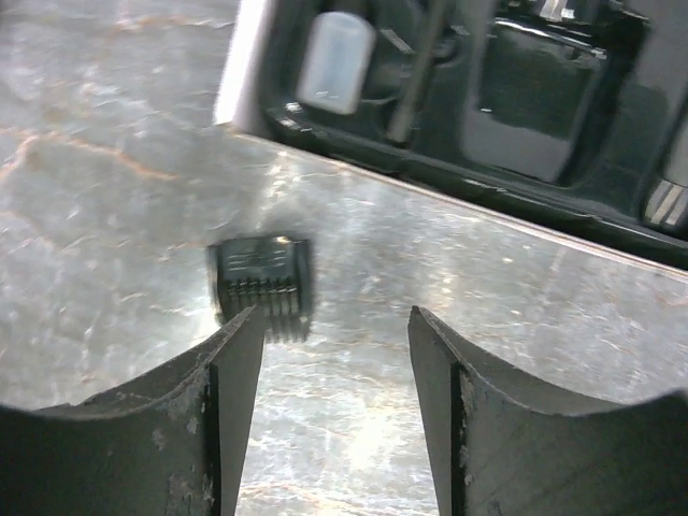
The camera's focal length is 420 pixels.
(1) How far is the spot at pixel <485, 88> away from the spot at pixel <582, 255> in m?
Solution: 0.098 m
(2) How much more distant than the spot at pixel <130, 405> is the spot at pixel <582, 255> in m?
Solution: 0.130 m
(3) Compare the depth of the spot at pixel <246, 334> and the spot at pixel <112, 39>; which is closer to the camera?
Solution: The spot at pixel <246, 334>
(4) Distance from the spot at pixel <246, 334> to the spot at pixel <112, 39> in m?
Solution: 0.173 m
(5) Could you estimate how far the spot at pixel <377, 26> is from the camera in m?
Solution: 0.146 m
